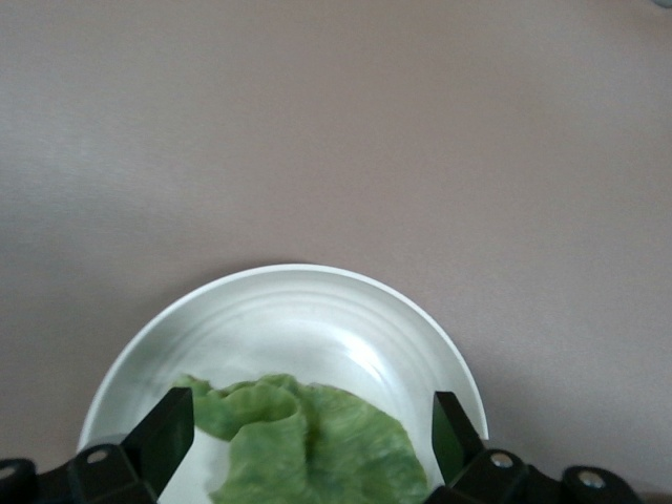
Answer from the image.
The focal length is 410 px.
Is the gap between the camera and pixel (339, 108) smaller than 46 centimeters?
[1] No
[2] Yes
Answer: 2
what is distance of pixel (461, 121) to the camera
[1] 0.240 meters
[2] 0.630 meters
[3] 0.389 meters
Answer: 1
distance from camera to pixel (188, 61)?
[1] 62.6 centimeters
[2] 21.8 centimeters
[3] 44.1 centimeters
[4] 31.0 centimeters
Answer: 2
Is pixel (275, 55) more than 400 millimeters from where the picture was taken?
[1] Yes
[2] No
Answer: 2
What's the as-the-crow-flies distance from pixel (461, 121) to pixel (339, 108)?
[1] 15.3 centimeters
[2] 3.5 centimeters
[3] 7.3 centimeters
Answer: 3
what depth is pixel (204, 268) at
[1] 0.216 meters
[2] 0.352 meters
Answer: 1
